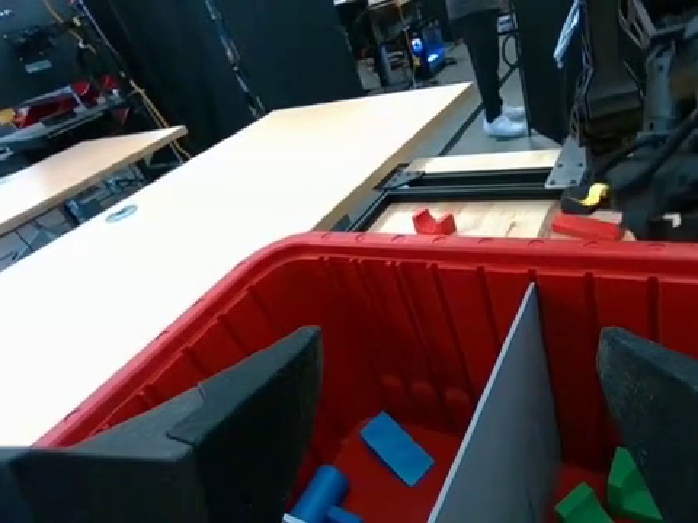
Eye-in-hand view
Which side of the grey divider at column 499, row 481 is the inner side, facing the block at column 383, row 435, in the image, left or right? left
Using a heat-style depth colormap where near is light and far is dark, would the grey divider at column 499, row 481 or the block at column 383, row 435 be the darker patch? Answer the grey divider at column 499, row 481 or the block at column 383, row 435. the block
